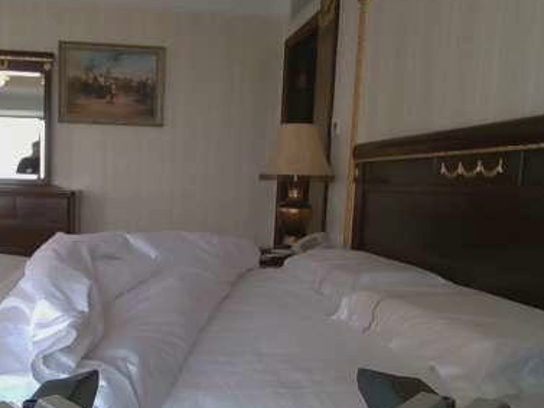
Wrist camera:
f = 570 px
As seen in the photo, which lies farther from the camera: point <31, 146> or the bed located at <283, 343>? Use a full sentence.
Seen from the camera, of point <31, 146> and the bed located at <283, 343> the further one is point <31, 146>.
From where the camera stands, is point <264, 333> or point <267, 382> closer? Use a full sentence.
Between point <264, 333> and point <267, 382>, the one more in the foreground is point <267, 382>.
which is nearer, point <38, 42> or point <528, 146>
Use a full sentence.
Of point <38, 42> and point <528, 146>, the lower depth value goes to point <528, 146>.
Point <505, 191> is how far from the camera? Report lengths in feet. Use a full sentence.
From the viewpoint of this photo, point <505, 191> is 6.0 feet away.
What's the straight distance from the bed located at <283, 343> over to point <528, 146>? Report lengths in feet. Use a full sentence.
As the crow flies, the bed located at <283, 343> to point <528, 146> is 3.0 feet.
